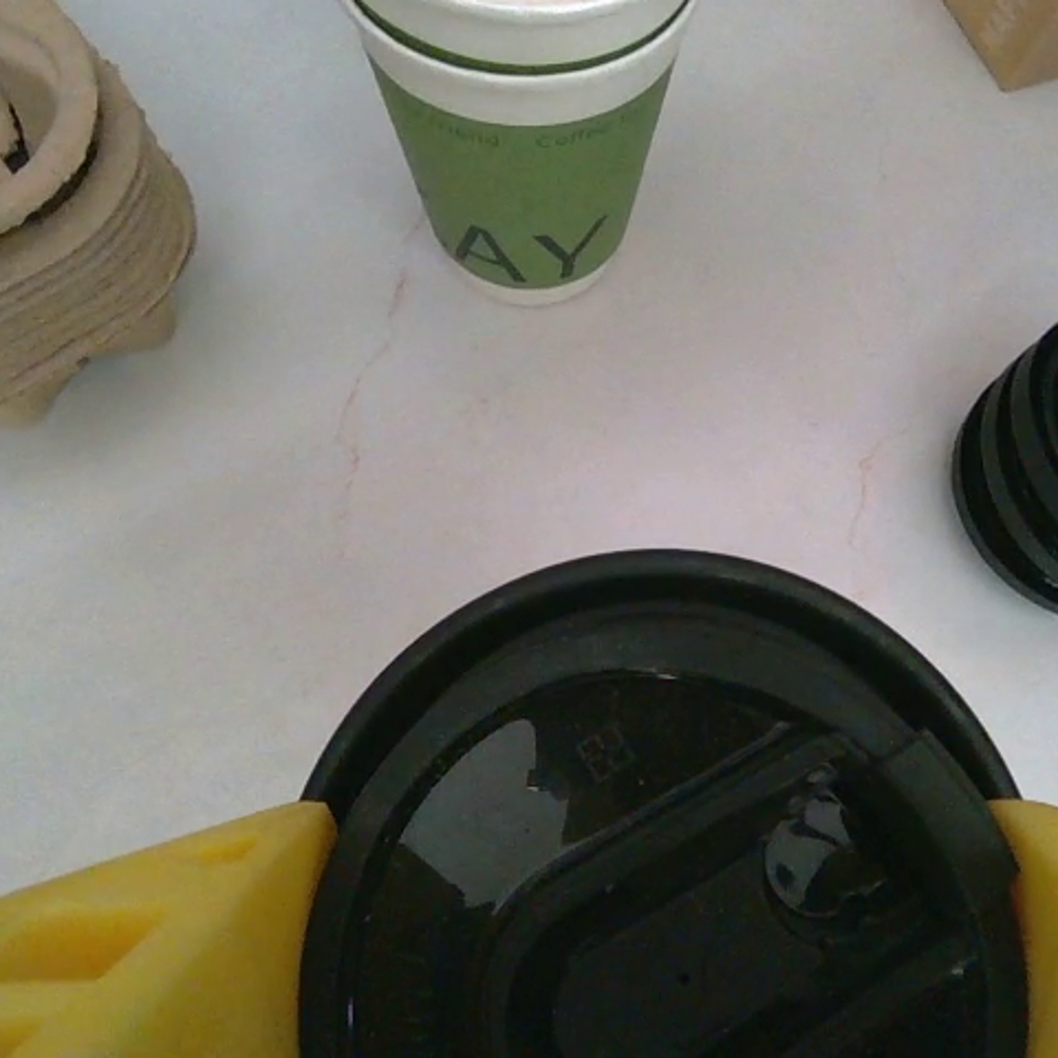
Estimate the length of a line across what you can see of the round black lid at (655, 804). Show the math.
Actual span: about 6.8 cm
Edge pixels: (329, 804), (984, 804)
Span in pixels = 984 - 329 = 655 px
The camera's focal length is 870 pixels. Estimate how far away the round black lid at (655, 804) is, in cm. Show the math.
Distance from the camera = focal length * actual span / span in pixels = 870 * 6.8 / 655 = 9.0 cm
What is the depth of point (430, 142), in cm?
21.5
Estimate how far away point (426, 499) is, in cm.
26.7
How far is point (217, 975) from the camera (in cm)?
6.8
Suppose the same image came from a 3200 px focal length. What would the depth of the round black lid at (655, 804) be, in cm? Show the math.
Distance from the camera = focal length * actual span / span in pixels = 3200 * 6.8 / 655 = 33.2 cm
